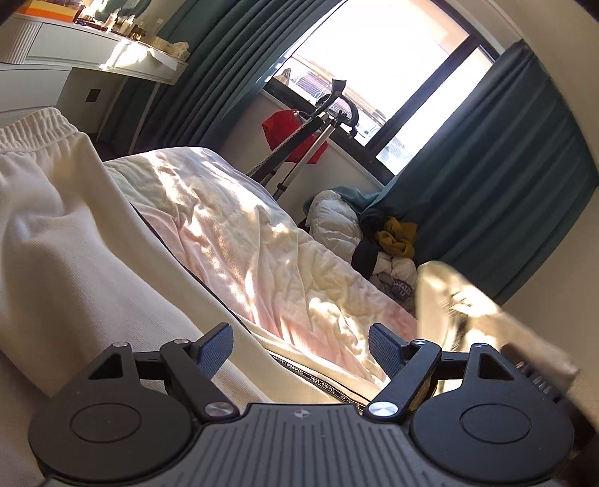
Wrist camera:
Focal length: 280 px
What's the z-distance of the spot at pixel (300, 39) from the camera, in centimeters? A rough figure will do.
124
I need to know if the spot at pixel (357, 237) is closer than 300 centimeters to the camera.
Yes.
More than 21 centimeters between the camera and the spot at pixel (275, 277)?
Yes.
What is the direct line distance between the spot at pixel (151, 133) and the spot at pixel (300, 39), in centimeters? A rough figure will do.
108
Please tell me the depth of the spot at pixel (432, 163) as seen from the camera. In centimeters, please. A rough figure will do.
139
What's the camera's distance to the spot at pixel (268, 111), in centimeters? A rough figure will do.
147
